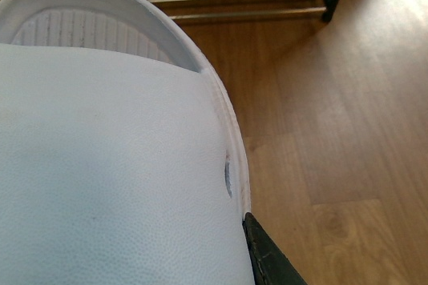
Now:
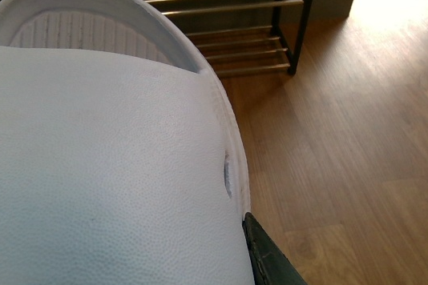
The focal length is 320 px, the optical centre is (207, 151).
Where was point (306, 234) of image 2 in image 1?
[337, 208]
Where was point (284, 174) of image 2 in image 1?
[315, 138]
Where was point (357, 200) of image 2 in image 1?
[398, 173]
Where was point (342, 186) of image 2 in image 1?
[381, 156]
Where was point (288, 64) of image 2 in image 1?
[324, 8]
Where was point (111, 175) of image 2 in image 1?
moved
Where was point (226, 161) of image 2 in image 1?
moved
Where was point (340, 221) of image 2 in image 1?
[376, 196]
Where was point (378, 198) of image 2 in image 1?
[422, 171]
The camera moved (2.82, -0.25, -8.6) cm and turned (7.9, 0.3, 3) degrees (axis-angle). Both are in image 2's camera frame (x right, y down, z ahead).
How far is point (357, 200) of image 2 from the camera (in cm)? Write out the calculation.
In image 1: (398, 173)
Lens distortion: small
Corrected for the turn = (398, 173) rotated by (-7.9, -0.3, -3) degrees = (401, 208)
Shift in x = 401 - 357 = 44 px
Pixels from centre = 401 - 207 = 194 px
Depth = (focal length · move right - pixels from centre · move ahead) / shift = (320 · 2.82 - 194 · (-8.6)) / 44 = (902.4 - (-1668.4)) / 44 = 2570.8 / 44 = 58.4 cm
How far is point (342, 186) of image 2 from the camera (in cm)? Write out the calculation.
In image 1: (381, 156)
Lens distortion: small
Corrected for the turn = (381, 156) rotated by (-7.9, -0.3, -3) degrees = (382, 191)
Shift in x = 382 - 342 = 40 px
Pixels from centre = 382 - 207 = 175 px
Depth = (focal length · move right - pixels from centre · move ahead) / shift = (320 · 2.82 - 175 · (-8.6)) / 40 = (902.4 - (-1505)) / 40 = 2407.4 / 40 = 60.2 cm
